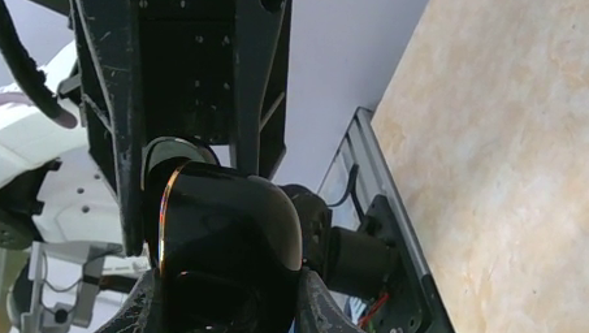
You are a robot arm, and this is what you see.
Which one is more distant from the lens: the desk at <587, 150> or the charging case at <224, 267>?
desk
So how far is the charging case at <224, 267> from the point at <286, 236>? In cm, please. Leave out the unit.
1.5
When you look at this photo, can you tell me which of the two, the point at <273, 83> or the point at <216, 207>, is positioned farther away from the camera that took it?
point at <273, 83>
Find the distance between the point at <382, 106> and the camera. In cm, please. Leave out the unit.
72.8
From this vantage point, how far off is the point at <66, 223>? In cm, please. Leave out the unit.
48.9
Does the point at <94, 1> fall at a range of less than 25 cm from the camera? Return a boolean.
true
So how far away from us is the point at <381, 133> in this picture? In cm, please. Leave out the unit.
70.1
Distance from the point at <216, 207> to the desk at <587, 150>? In cm, please. Leave out the unit.
30.6
